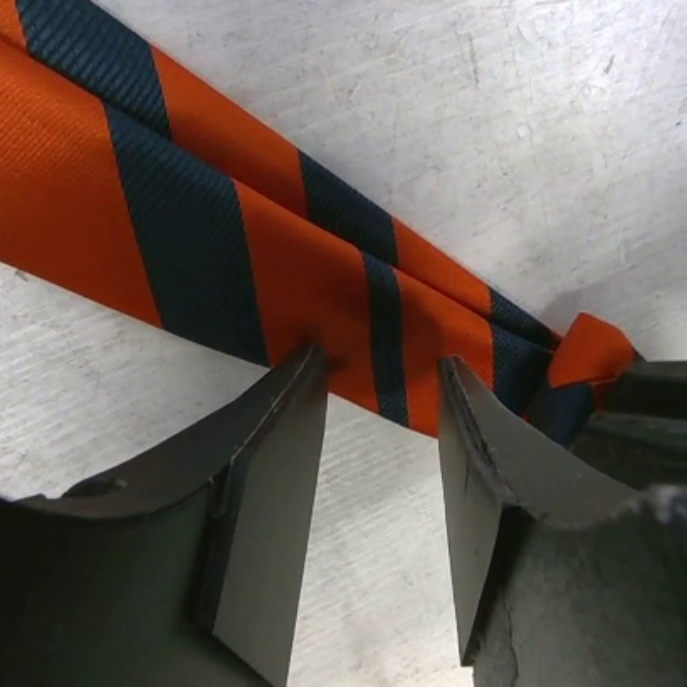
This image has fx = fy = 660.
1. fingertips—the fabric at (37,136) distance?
Close to 8.1 cm.
